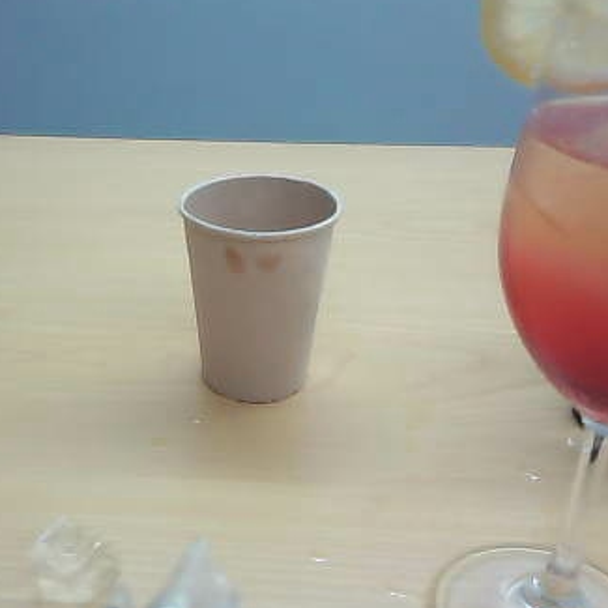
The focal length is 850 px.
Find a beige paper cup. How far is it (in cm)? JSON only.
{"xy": [257, 236], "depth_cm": 35.8}
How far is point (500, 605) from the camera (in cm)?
29.6
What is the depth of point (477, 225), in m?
0.610
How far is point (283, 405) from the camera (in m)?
0.410
